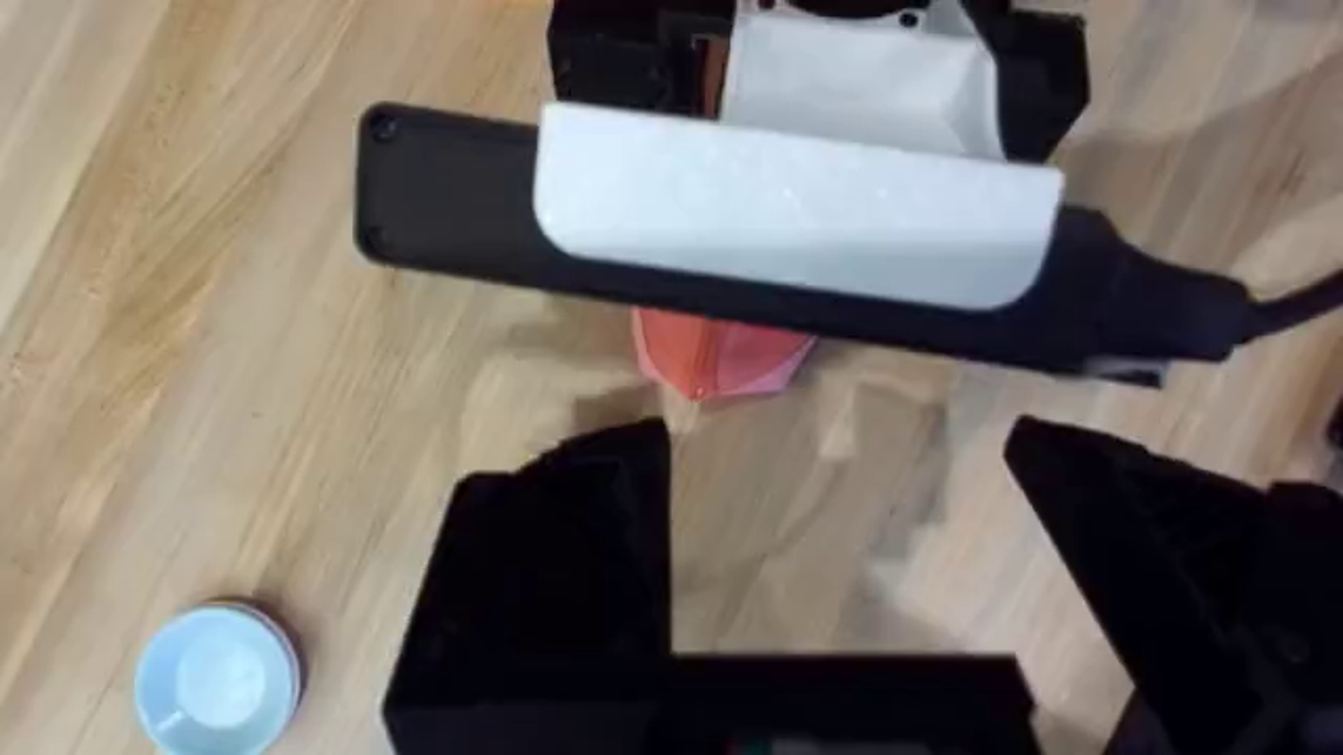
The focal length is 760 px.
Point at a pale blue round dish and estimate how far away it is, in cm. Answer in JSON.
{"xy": [217, 672], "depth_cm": 38.5}
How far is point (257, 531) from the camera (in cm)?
39.7
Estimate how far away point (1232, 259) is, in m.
0.39
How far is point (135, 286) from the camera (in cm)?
40.0
